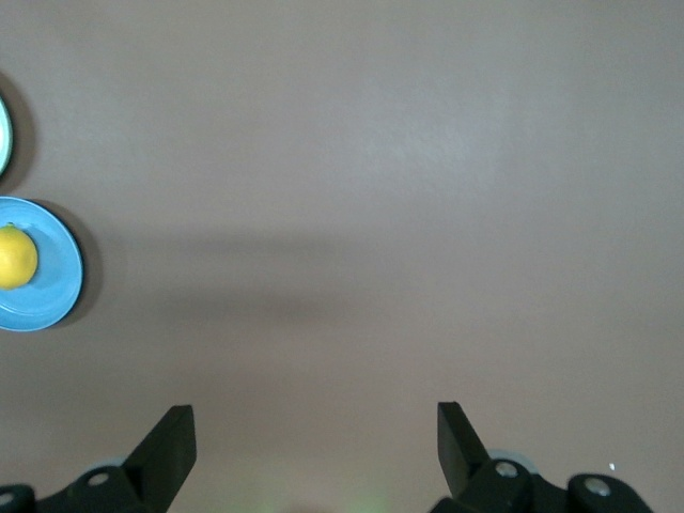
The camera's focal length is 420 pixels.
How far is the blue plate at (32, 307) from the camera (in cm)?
62.3
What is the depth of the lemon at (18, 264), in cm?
58.9
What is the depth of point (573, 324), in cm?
59.9
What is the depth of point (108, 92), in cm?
56.6
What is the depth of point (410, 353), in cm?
61.6
